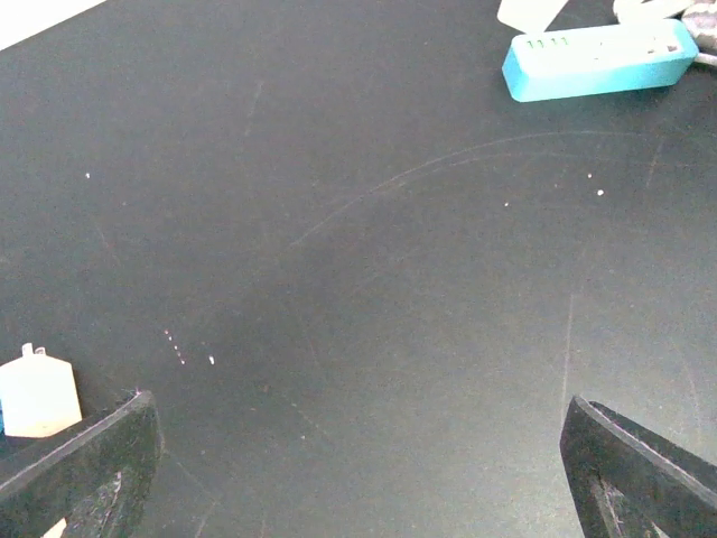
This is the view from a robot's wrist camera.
Would you say the teal socket strip at <561, 64> is less than 20 centimeters from the gripper's fingertips?
No.
